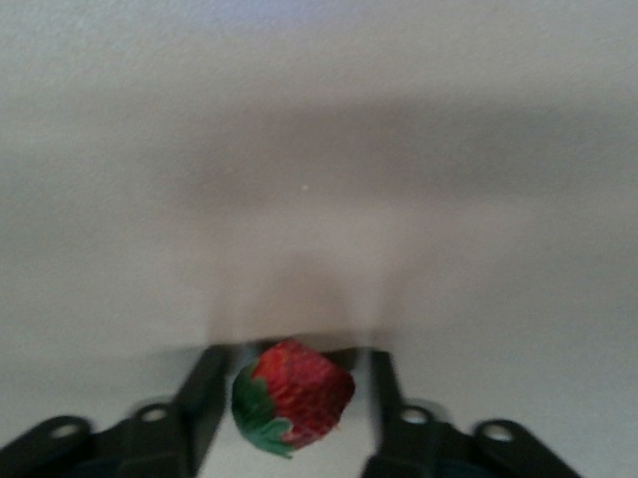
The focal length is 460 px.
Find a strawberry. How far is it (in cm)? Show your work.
Pixel: (292, 396)
Edge pixels: (258, 447), (315, 352)
Size in the image = √((315 − 258)² + (447 − 352)²) = 111 px
Physical size ≈ 3.2 cm
Depth = focal length × physical size ÷ size in the image = 460 × 3.2 ÷ 111 = 13.3 cm
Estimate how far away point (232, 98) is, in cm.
12.8
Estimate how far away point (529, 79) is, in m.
0.130
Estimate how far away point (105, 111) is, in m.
0.128
